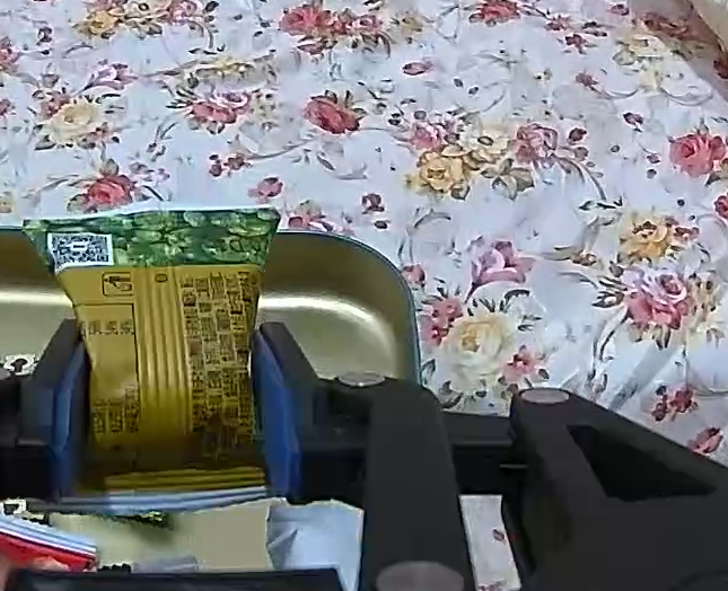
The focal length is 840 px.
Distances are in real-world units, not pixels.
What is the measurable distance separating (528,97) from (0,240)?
0.811 feet

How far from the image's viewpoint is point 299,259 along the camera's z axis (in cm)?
30.5

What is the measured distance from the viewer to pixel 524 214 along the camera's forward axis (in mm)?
347

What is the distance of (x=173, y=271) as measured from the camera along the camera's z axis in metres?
0.132

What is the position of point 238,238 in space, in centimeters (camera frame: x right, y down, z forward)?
(-2.1, -1.0, 14.0)

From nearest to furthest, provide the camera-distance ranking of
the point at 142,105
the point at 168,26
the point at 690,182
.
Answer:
the point at 690,182, the point at 142,105, the point at 168,26

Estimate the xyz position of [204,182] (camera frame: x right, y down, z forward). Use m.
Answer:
(-0.069, -0.049, 0.362)

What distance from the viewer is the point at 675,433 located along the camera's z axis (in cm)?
30.8

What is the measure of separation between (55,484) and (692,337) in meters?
0.270

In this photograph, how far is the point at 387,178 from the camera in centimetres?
36.1

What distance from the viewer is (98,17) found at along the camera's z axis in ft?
1.477

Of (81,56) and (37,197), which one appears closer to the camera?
(37,197)

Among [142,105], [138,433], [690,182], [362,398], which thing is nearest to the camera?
[362,398]

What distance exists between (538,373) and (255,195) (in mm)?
141

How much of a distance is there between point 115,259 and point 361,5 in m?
0.355

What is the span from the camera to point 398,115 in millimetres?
387

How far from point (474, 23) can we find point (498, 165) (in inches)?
4.40

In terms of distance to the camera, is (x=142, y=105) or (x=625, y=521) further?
(x=142, y=105)

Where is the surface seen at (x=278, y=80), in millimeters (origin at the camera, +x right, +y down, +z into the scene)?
(-41, -106, 406)

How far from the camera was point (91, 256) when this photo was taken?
13.0cm

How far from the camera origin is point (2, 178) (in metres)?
0.364

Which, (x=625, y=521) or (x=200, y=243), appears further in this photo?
(x=200, y=243)
